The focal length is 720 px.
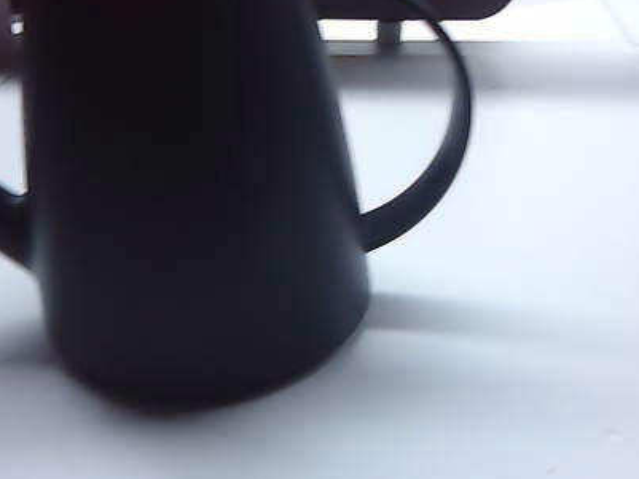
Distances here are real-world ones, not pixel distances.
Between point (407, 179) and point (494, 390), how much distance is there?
0.18 m

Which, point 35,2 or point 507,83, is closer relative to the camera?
point 35,2

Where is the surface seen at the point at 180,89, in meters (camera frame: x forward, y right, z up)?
(0.230, -0.044, 0.048)

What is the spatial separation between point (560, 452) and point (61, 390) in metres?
0.20

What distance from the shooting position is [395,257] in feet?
1.21

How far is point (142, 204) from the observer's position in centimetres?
24.6

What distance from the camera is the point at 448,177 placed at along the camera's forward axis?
313 mm

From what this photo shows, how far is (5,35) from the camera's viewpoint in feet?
1.98

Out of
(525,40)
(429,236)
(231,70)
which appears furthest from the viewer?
(525,40)

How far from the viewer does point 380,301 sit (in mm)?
339

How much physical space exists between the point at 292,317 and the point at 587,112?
324 mm

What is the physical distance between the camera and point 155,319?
0.869ft

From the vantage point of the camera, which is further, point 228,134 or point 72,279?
point 72,279

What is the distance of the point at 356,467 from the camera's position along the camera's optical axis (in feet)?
0.86

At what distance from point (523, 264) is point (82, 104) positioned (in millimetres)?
225

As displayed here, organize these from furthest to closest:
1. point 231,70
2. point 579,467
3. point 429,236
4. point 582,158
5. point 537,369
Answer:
point 582,158
point 429,236
point 537,369
point 579,467
point 231,70

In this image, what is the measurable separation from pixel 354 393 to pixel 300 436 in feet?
0.10

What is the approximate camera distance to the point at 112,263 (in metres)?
0.26

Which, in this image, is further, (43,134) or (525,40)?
(525,40)

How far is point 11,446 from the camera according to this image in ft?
0.89

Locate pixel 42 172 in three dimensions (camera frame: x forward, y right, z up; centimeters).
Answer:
(26.3, -10.1, 2.4)

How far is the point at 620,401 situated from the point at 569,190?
16.6cm

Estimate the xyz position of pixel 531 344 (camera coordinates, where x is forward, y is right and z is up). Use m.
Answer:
(0.314, 0.091, -0.045)
